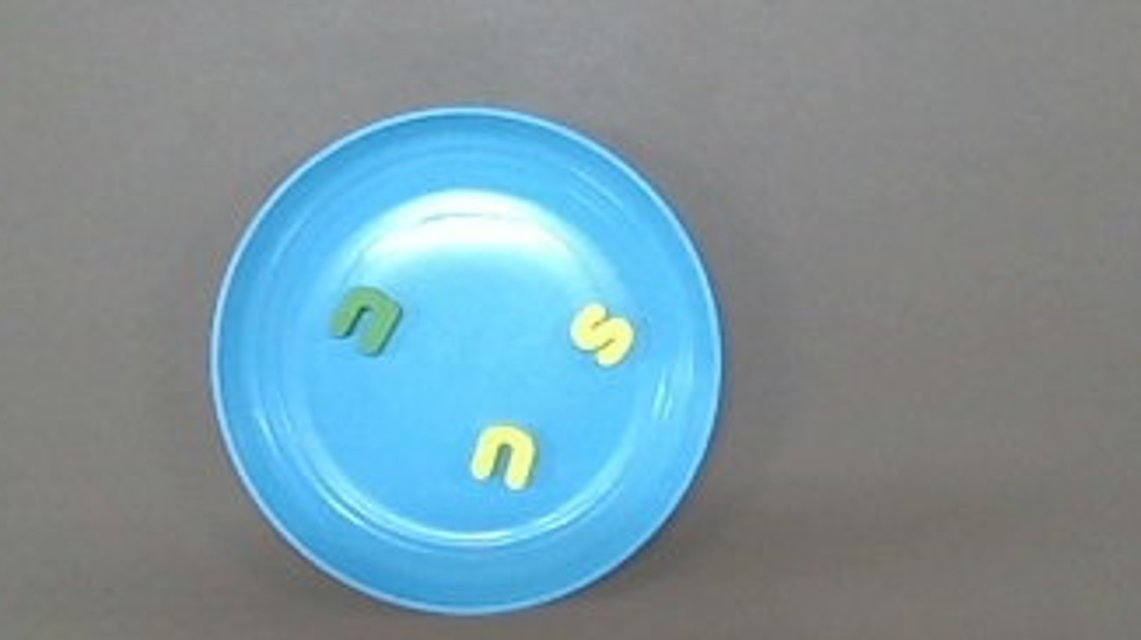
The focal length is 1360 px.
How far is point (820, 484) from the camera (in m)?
0.55
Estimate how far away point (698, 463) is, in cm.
52.8
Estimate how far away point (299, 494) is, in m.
0.55
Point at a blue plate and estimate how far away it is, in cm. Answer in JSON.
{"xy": [460, 215], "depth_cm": 54.3}
